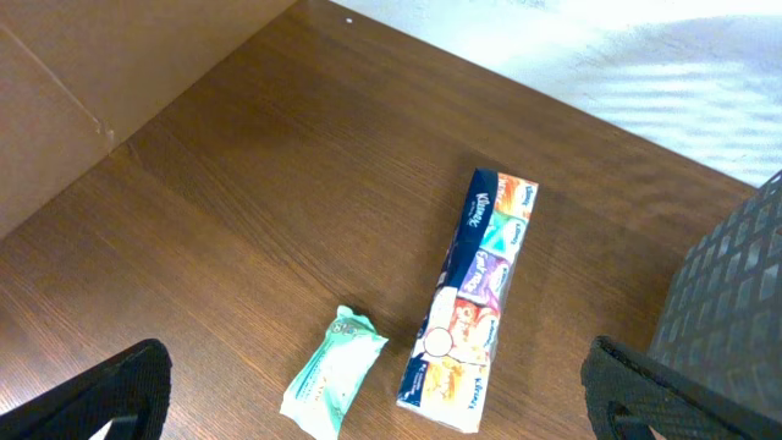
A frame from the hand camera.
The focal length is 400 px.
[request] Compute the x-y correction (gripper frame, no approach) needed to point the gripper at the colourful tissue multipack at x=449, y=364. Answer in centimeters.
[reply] right 5.2 cm / down 20.1 cm
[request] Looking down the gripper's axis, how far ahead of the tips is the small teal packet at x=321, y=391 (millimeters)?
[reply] 185 mm
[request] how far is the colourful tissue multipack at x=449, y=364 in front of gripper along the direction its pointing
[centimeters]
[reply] 19.3 cm
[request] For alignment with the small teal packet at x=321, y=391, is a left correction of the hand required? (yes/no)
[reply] yes
